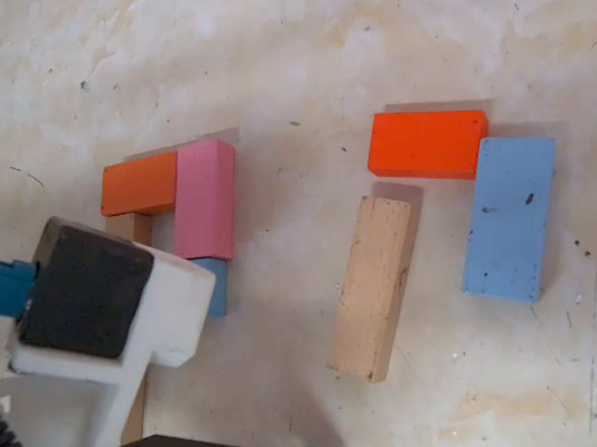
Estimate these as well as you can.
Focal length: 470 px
### Give me the longest visible dimension of the light blue block near (515, 171). Tell me briefly.
The longest visible dimension of the light blue block near (515, 171) is 60 millimeters.

### length the orange block near (426, 145) please
Tell me briefly.
The real-world length of the orange block near (426, 145) comes to approximately 48 millimeters.

### How far away from the viewer does the pink block near (202, 238) sit? Tell me briefly.
The camera sees the pink block near (202, 238) at a depth of 251 millimeters.

### What's the distance to the light blue block near (515, 171) from the camera position? Tell me briefly.
In this image, the depth of the light blue block near (515, 171) is roughly 188 millimeters.

### 62 millimeters of clearance, enough for the orange block near (426, 145)? Answer yes or no.
yes

### Grasp planning: width of the light blue block near (515, 171)? Tell me briefly.
The light blue block near (515, 171) measures 28 millimeters across.

